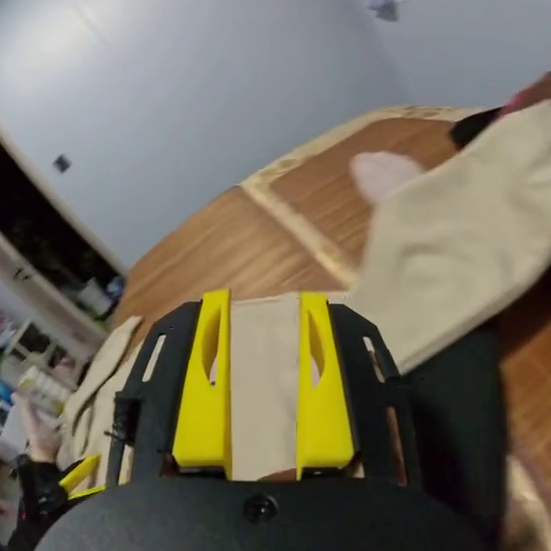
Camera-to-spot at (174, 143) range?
~1.72 m.

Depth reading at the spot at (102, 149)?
~1.61 m.

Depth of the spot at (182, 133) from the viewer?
~1.69 m.

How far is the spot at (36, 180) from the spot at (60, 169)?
~0.26 m.

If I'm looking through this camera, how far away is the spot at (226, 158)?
~1.86 m.

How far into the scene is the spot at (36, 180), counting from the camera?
~1.56 m.

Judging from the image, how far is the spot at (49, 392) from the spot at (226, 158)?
~2.50 m.

